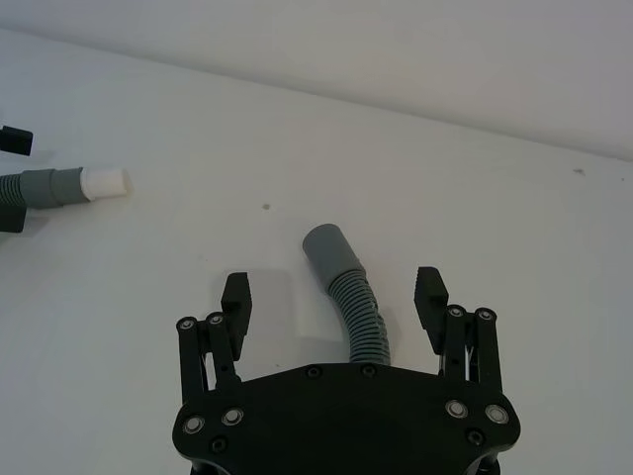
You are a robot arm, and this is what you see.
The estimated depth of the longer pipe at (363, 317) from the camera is 198 mm.
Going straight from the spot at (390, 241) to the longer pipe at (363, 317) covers 74 mm.
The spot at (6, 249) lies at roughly 249 mm from the camera.
